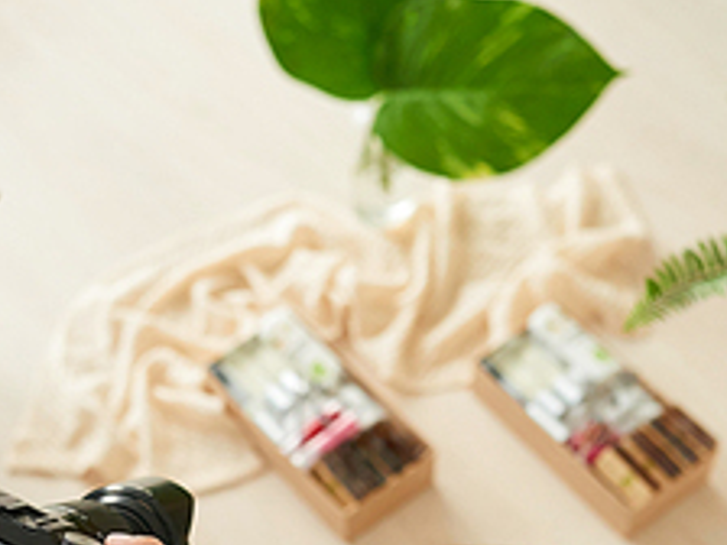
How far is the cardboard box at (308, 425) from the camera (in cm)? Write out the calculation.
Opposite edges: (239, 343), (398, 507)
Physical span ≈ 24.0 cm
Span in the image = √((398 − 239)² + (507 − 343)²) = 228 px
Focal length ≈ 1210 px
Distance = focal length × physical span / span in the image = 1210 × 24.0 / 228 = 127.4 cm
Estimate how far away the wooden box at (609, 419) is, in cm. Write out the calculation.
Opposite edges: (511, 337), (680, 499)
Physical span ≈ 23.9 cm
Span in the image = √((680 − 511)² + (499 − 337)²) = 234 px
Distance = focal length × physical span / span in the image = 1210 × 23.9 / 234 = 123.6 cm
